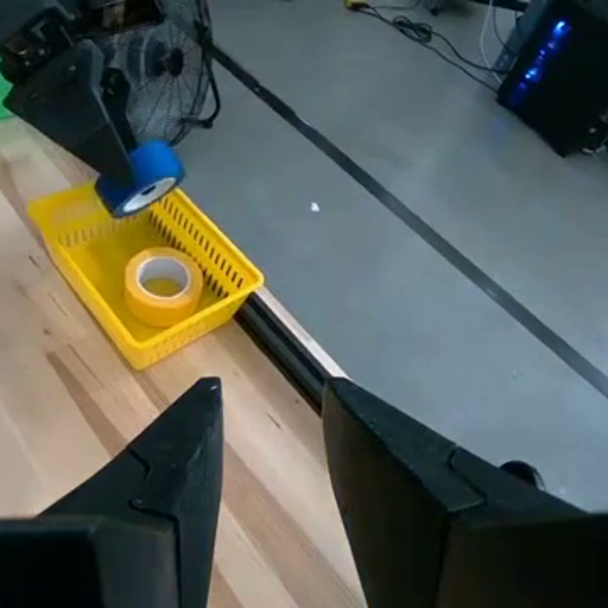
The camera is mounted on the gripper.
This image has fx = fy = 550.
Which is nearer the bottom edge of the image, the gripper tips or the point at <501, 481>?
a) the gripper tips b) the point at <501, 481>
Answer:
b
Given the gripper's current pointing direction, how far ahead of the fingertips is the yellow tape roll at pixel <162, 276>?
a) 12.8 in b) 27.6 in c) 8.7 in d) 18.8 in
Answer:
a
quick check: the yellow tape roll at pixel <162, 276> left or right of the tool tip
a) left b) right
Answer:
a
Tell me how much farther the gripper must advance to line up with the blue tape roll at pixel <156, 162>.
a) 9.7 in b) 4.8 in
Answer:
a
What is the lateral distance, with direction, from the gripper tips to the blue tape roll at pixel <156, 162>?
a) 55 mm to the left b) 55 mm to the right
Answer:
a
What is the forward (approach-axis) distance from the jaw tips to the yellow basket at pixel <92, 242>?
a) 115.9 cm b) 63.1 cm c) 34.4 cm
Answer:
c
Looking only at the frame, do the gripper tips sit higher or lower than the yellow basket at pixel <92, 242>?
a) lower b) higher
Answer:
a
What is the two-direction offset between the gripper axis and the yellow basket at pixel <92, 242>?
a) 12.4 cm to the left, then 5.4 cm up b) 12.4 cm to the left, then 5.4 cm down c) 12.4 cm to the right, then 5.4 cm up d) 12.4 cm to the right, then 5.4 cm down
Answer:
b
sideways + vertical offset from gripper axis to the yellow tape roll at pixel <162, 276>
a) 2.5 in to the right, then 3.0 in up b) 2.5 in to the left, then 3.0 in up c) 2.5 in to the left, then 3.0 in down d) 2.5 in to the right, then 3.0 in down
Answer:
c
